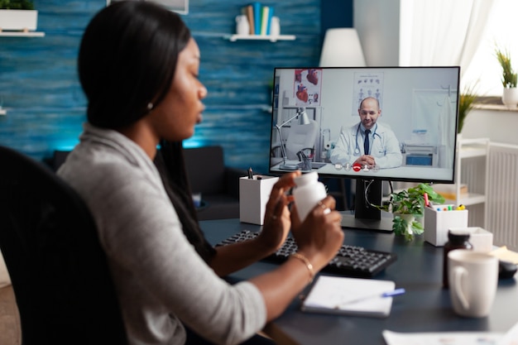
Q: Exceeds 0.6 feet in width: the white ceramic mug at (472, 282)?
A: No
